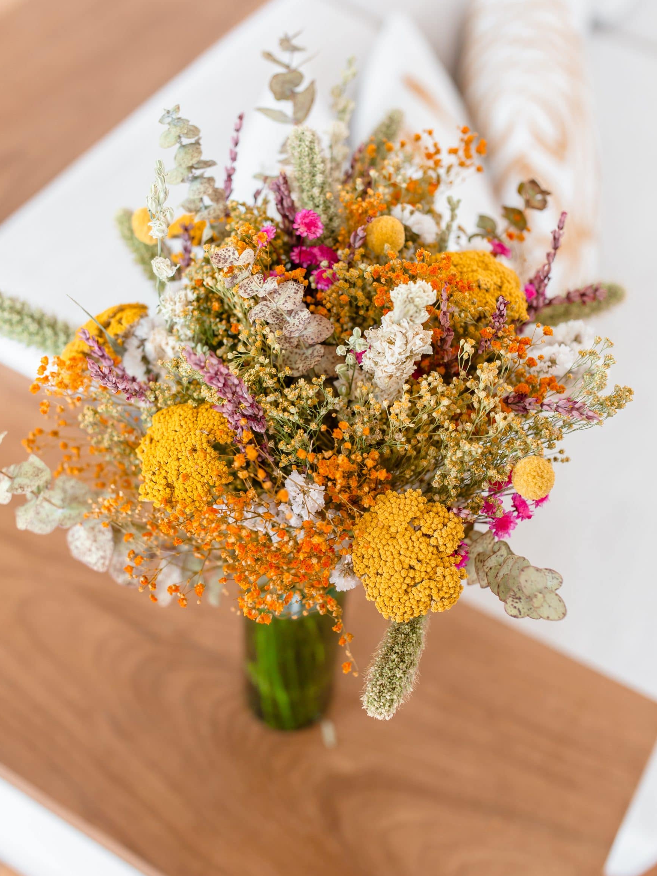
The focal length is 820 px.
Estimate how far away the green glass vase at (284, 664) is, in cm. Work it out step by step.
Opposite edges: (288, 617), (288, 731)
Real size ≈ 12.5 cm
Apparent size = 731 - 617 = 114 px
Depth = focal length × real size / apparent size = 820 × 12.5 / 114 = 89.9 cm
